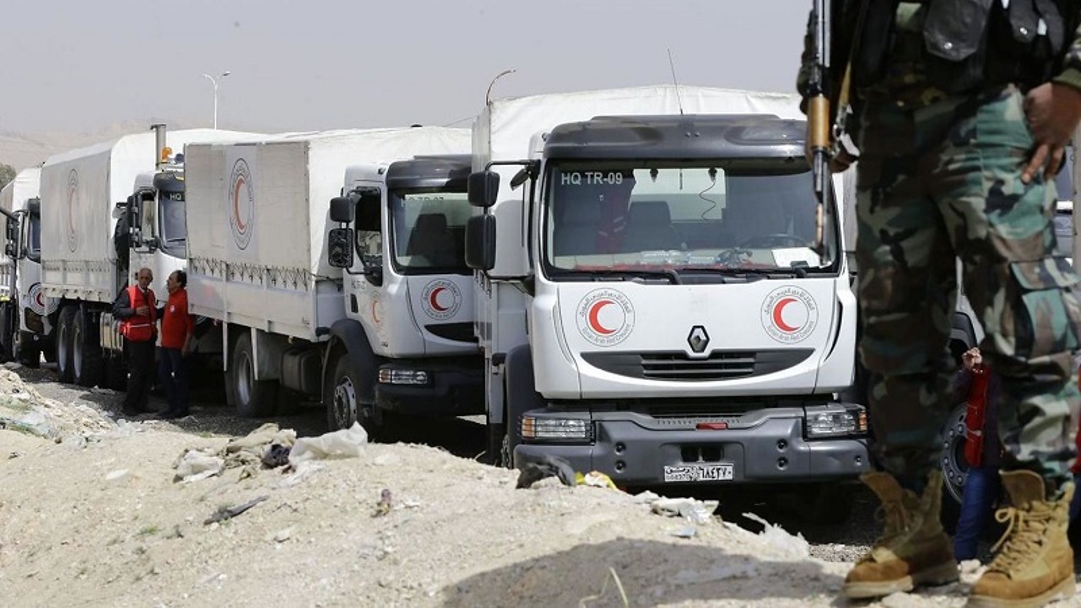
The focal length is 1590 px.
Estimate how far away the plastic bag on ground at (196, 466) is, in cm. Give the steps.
Edge pixels: (175, 466), (223, 468)
Real size ≈ 28.5 cm
Size in pixels = √((223 - 175)² + (468 - 466)²) = 48 px
Depth = focal length × real size / size in pixels = 1590 × 28.5 / 48 = 944.1 cm
